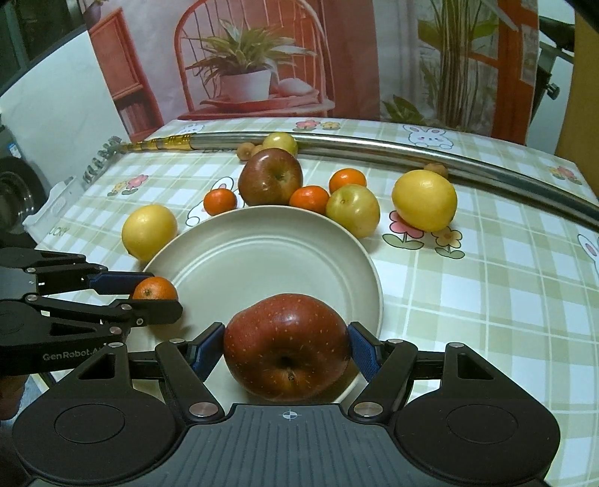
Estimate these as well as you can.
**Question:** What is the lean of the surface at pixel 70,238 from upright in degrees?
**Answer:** 90 deg.

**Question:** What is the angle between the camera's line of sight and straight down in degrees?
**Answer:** 45 deg.

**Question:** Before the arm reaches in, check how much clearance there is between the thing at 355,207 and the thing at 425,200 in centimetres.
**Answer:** 2 centimetres.

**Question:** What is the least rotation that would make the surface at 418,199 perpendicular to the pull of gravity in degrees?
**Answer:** 50 deg.

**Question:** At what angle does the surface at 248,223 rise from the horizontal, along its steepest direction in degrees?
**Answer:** 47 deg.

